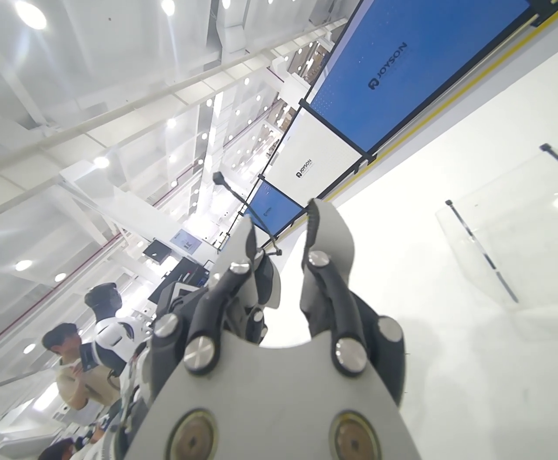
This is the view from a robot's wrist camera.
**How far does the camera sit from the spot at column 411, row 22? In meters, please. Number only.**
1.49

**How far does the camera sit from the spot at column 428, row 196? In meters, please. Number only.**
0.30

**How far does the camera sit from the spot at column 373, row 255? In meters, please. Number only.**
0.33

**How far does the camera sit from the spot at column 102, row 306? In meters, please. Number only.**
1.22

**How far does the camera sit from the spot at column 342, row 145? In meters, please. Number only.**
2.29

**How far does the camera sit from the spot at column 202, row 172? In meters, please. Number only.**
6.04

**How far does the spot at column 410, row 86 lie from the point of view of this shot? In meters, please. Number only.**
1.76

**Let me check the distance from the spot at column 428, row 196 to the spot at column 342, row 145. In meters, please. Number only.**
2.19

